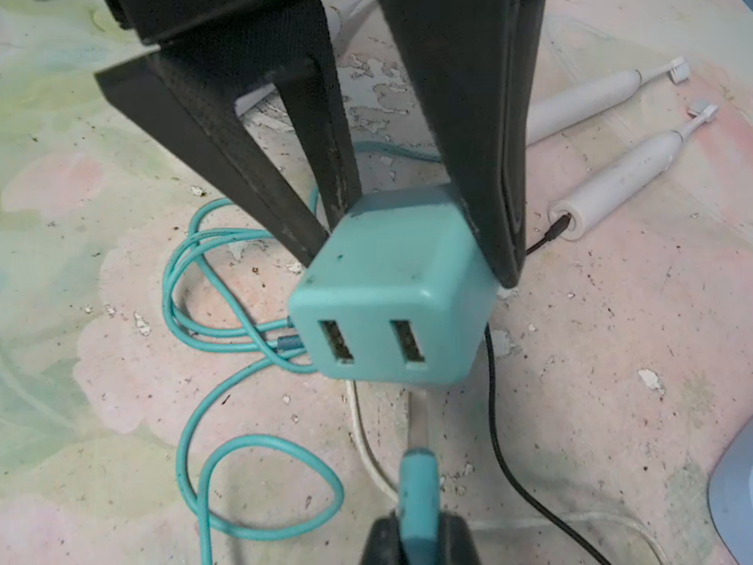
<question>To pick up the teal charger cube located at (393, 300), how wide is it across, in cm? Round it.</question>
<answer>5 cm</answer>
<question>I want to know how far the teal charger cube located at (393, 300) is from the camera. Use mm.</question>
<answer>106 mm</answer>
